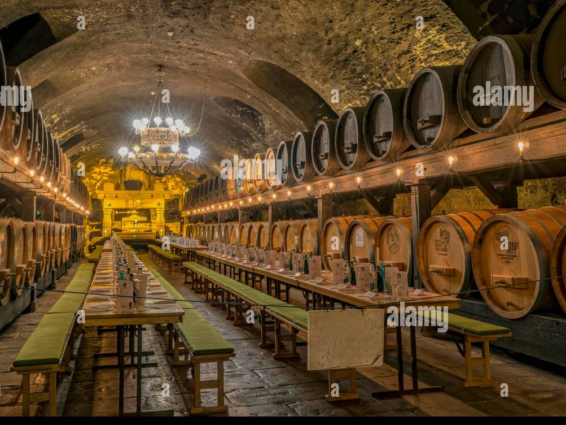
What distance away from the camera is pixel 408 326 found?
5121mm

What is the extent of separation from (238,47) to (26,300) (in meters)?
5.32

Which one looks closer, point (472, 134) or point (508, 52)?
point (508, 52)

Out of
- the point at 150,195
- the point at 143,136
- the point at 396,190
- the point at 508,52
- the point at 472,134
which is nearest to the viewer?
the point at 508,52

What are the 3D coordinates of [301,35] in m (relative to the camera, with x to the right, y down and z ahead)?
(0.28, -2.67, 7.13)

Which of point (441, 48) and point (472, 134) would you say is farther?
point (441, 48)

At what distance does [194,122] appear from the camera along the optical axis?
1560 centimetres

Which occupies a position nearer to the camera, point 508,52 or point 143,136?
point 508,52

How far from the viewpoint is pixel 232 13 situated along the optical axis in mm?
7165

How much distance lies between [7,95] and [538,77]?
447 centimetres

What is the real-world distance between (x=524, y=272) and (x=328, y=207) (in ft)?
12.0

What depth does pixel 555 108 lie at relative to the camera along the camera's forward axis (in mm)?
3571

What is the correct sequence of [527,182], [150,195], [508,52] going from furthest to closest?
[150,195]
[527,182]
[508,52]

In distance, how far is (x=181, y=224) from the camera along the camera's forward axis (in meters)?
25.8

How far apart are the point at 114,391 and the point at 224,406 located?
3.21 ft

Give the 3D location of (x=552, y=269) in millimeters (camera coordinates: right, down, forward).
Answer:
(1806, 379, 3339)

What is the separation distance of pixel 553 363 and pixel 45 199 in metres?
9.29

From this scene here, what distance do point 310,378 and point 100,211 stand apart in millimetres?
24077

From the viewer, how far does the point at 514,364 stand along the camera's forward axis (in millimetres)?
4166

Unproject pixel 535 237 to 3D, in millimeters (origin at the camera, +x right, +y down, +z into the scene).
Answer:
(1770, 170, 3477)

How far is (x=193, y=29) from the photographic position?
7999 mm

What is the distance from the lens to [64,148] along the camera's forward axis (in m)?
15.4

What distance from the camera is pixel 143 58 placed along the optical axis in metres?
9.57
